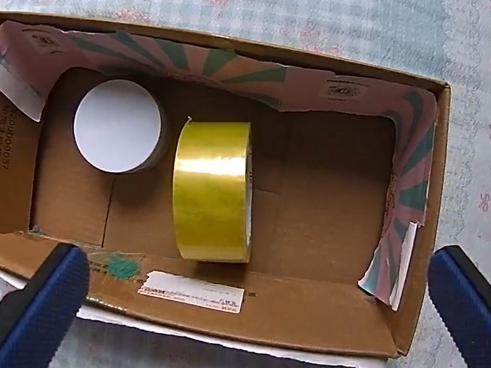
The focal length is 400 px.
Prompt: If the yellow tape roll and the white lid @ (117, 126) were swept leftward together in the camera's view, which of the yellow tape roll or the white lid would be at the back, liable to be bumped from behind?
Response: the yellow tape roll

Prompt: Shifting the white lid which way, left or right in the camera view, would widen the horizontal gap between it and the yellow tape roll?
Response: left

